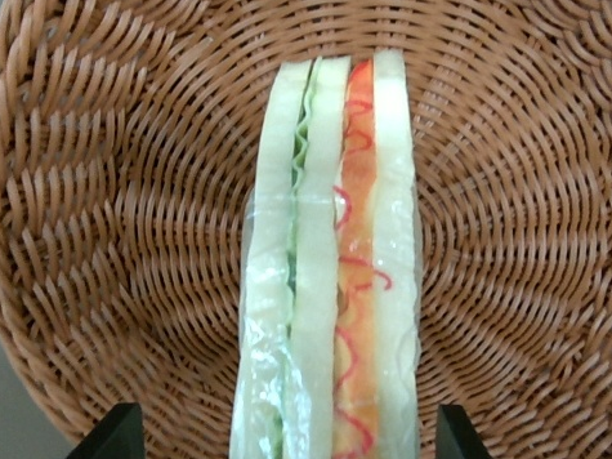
Should the gripper move up or down in the image if it needs to get closer to the reddish-brown wicker basket at (108, 194)?
Up.
compared to the reddish-brown wicker basket at (108, 194), is the sandwich at (327, 297) closer to or farther from the camera?
Closer.
To line up with the sandwich at (327, 297), should the gripper sidestep left or right?
Right.
Is the reddish-brown wicker basket at (108, 194) sitting left or right of the sandwich at (327, 297) in the photo?
Left.
